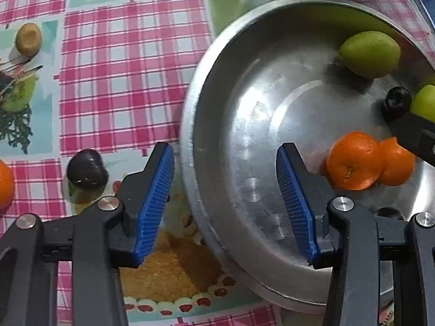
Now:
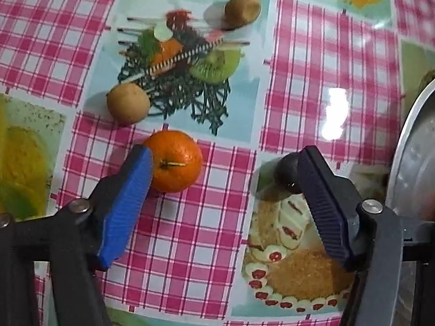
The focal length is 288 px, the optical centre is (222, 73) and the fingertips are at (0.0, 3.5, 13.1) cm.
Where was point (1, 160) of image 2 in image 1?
out of view
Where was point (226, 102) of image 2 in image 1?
[30, 123]
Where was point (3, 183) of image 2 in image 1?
out of view
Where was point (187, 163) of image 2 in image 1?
out of view
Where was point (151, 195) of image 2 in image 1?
out of view
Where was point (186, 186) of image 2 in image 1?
[8, 202]
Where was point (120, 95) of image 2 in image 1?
out of view
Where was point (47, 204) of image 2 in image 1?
out of view
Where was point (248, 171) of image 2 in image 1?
[58, 178]
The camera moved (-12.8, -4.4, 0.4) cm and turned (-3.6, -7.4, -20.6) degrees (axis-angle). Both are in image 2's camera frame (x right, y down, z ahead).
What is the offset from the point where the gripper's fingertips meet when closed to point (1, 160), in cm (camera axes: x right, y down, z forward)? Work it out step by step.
In image 1: out of view, so can't triangulate
Depth by eye ≈ 15.7 cm
Right of the camera ≈ -16.1 cm
Down from the camera ≈ 6.3 cm
Offset = (right, down, depth) - fingertips = (-16.1, 6.3, 15.7) - (0.0, 3.5, 13.1) = (-16.1, 2.8, 2.6) cm
Between the fingers? no
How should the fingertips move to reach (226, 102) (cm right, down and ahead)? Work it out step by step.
In image 1: (30, 123)
Lens distortion: too large to triangulate
Depth by eye ≈ 19.7 cm
Right of the camera = (x - centre x) · depth / focal length = (226 - 222) · 19.7 / 288 = 0.3 cm
Down from the camera = (y - centre y) · depth / focal length = (102 - 73) · 19.7 / 288 = 2.0 cm
Offset = (right, down, depth) - fingertips = (0.3, 2.0, 19.7) - (0.0, 3.5, 13.1) = (0.3, -1.5, 6.6) cm
Between the fingers? no
